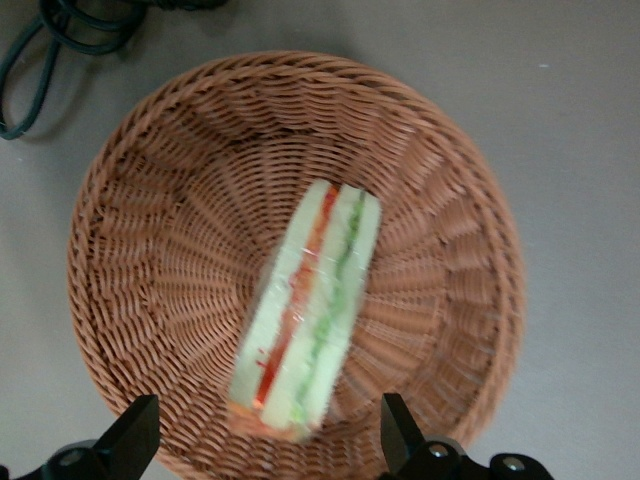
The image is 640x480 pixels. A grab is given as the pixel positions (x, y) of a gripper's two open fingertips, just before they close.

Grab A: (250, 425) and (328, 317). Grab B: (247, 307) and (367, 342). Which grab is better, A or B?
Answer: B

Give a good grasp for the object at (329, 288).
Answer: [[245, 313], [362, 335]]

